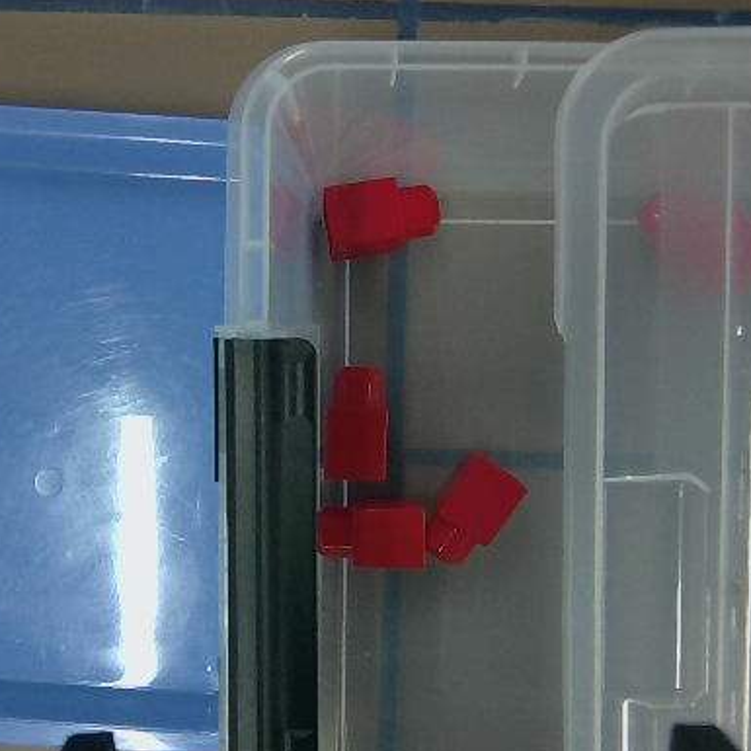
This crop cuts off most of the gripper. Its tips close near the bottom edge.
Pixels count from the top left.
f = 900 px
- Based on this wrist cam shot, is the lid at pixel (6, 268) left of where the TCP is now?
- Yes
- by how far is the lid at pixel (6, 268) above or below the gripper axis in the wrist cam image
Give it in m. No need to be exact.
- 0.10 m up
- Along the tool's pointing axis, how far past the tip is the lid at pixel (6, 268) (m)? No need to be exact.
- Around 0.33 m
